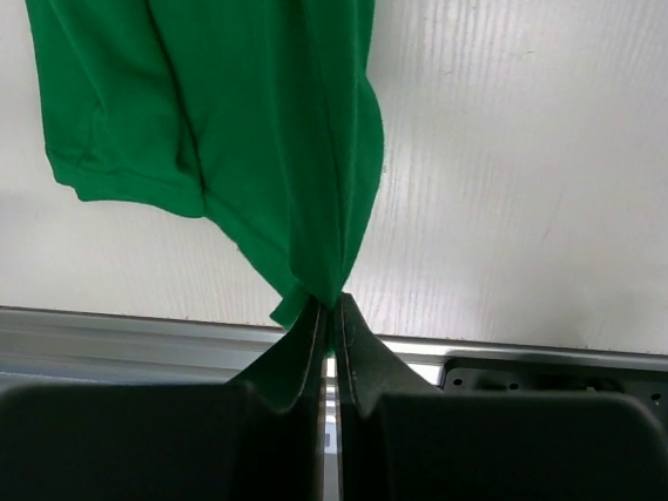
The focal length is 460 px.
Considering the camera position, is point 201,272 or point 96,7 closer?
point 96,7

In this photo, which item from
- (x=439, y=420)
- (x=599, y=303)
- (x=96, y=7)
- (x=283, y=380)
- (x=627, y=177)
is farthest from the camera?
(x=599, y=303)

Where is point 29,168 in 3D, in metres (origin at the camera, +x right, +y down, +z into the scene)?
(-0.189, -0.051, 0.282)

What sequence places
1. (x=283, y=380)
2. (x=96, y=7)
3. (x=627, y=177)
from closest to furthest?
(x=283, y=380), (x=96, y=7), (x=627, y=177)

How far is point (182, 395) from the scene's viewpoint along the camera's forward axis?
3.4 centimetres

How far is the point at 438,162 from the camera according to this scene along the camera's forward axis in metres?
0.262

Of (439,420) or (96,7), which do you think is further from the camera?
(96,7)

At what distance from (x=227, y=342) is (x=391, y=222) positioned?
153mm

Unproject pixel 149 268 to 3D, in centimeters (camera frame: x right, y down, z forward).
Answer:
(-12.6, 1.2, 31.2)

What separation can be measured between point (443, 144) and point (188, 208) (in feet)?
0.505

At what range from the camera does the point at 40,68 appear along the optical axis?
0.243 meters

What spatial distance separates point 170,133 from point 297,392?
0.696 ft

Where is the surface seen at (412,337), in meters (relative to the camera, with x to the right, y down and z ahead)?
(0.056, 0.062, 0.328)

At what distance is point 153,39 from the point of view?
0.764 ft

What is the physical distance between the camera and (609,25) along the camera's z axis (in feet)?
0.728

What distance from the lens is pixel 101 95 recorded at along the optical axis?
235 mm

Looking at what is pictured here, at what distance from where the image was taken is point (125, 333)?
0.342 m

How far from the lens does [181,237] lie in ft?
0.978

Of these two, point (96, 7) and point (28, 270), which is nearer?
point (96, 7)

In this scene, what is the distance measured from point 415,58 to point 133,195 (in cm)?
18.0

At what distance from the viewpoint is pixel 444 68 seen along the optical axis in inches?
9.32

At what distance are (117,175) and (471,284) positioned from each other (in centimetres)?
22.8
